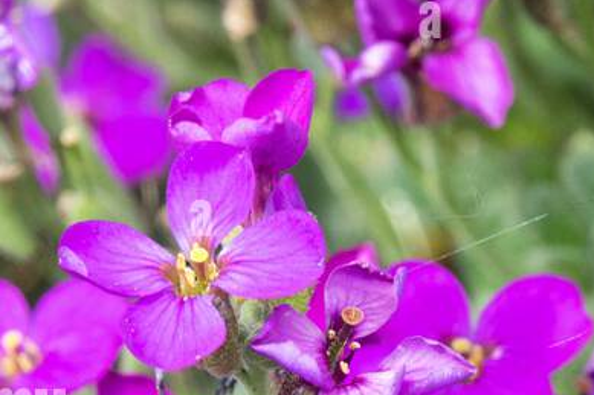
[request] Let's figure out how wide the magenta flower located at x=196, y=258 is. Use cm.
[reply] 1.6 centimeters
[request] what depth is the magenta flower located at x=196, y=258 at
Use cm.
[reply] 28.0 centimeters
